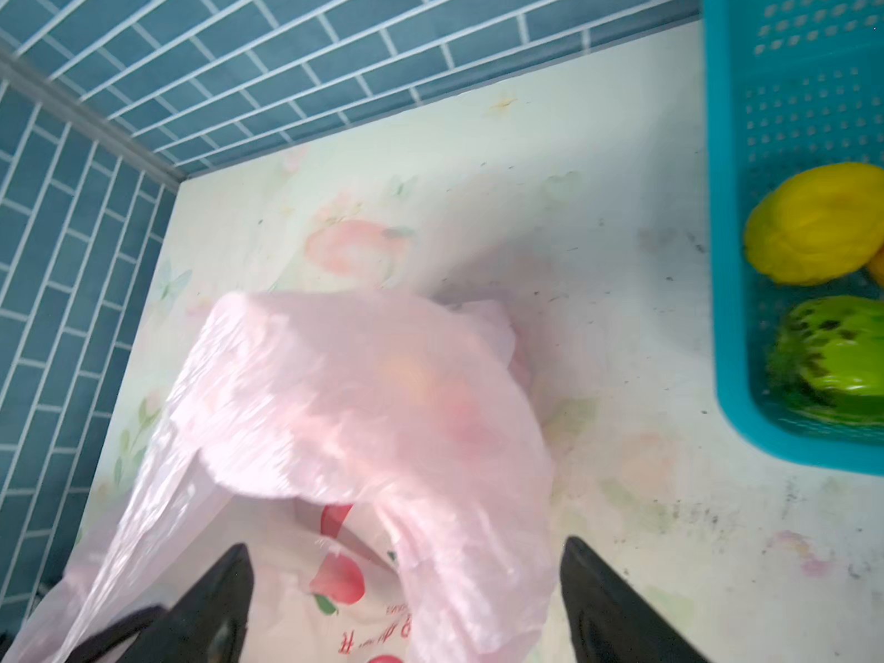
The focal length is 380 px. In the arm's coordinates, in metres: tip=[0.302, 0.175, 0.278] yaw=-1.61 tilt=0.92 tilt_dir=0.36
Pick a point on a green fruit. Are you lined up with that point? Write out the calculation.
Green fruit: at (841, 335)
Spot straight below the gripper: (542, 510)
Gap right in the image ≈ 0.182 m
Gap up in the image ≈ 0.089 m
Image right, in the arm's axes = (cos(yaw), sin(yaw)) = (cos(-1.61), sin(-1.61)) = (-0.039, -0.999)
Image up, in the arm's axes = (-sin(yaw), cos(yaw)) = (0.999, -0.039)
Move = gap right × image right + gap up × image up = 0.182 × (-0.039, -0.999) + 0.089 × (0.999, -0.039) = (0.082, -0.185) m
New position = tip + move = (0.302, 0.175) + (0.082, -0.185) = (0.384, -0.010) m
Length of the move = √(0.082² + (-0.185)²) = 0.202 m
Lined up (within 0.02 m)? 0.202 ≥ 0.02, so no
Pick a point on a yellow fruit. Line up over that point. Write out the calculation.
Yellow fruit: at (819, 226)
Spot straight below the gripper: (542, 510)
Gap right in the image ≈ 0.194 m
Gap up in the image ≈ 0.158 m
Image right, in the arm's axes = (cos(yaw), sin(yaw)) = (cos(-1.61), sin(-1.61)) = (-0.039, -0.999)
Image up, in the arm's axes = (-sin(yaw), cos(yaw)) = (0.999, -0.039)
Move = gap right × image right + gap up × image up = 0.194 × (-0.039, -0.999) + 0.158 × (0.999, -0.039) = (0.150, -0.200) m
New position = tip + move = (0.302, 0.175) + (0.150, -0.200) = (0.452, -0.025) m
Length of the move = √(0.150² + (-0.200)²) = 0.250 m
Lined up already (within 0.02 m)? 0.250 ≥ 0.02, so no
